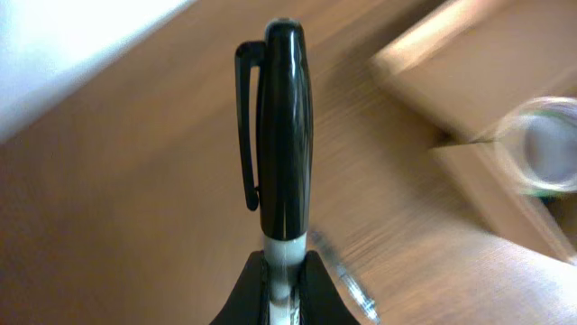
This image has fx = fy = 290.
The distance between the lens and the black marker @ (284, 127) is 6.8 cm.
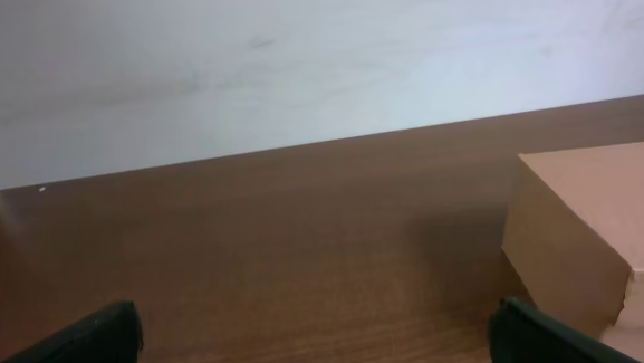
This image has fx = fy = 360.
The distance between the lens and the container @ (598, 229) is 20.8 cm.
